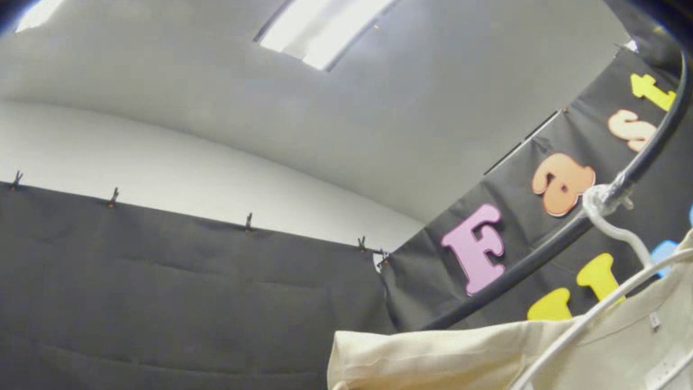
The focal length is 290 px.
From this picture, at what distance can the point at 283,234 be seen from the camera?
128.5 cm

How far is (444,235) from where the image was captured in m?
1.139

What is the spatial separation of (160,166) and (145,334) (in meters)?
1.095

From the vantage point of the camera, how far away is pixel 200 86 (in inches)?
64.24

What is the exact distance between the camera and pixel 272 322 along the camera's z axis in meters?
0.841

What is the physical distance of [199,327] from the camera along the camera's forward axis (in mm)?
697

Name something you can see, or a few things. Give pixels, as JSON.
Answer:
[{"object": "cream shirt", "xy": [593, 372]}]

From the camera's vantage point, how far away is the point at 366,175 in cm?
245.9

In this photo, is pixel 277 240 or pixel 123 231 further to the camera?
pixel 277 240

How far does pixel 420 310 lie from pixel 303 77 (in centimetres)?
171.0

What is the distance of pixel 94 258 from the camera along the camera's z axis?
26.30 inches

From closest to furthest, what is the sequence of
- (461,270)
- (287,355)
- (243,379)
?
1. (243,379)
2. (287,355)
3. (461,270)

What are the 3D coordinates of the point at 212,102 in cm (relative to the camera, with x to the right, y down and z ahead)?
(-88.4, -76.3, 173.4)

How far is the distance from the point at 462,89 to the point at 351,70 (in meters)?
0.909

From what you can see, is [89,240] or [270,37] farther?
[270,37]

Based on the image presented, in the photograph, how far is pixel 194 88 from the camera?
163.0cm

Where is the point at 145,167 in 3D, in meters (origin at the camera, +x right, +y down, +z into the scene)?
(-1.053, -0.220, 1.267)

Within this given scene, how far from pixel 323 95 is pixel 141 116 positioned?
1.307 m
